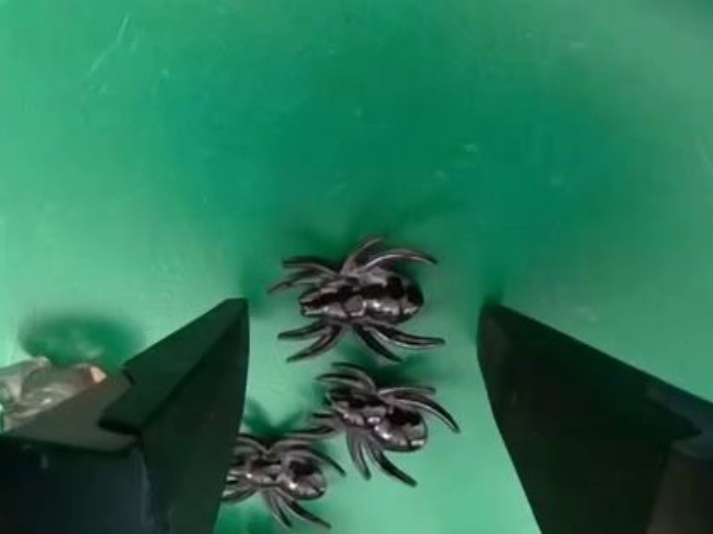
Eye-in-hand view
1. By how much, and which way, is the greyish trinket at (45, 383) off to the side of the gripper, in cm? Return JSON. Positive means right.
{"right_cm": -6.4}
